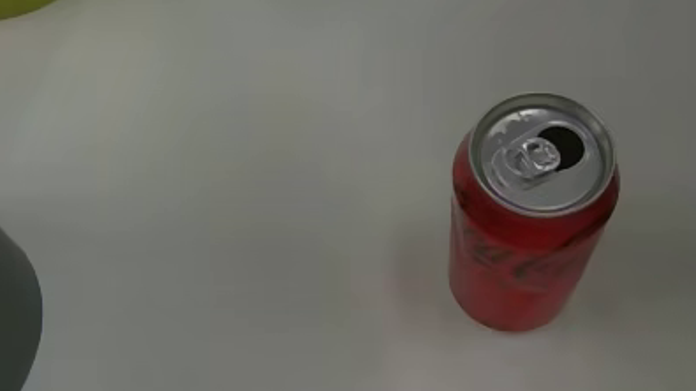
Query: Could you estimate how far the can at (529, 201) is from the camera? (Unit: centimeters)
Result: 25.3 centimeters.
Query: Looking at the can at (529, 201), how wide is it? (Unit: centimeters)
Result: 6.0 centimeters.
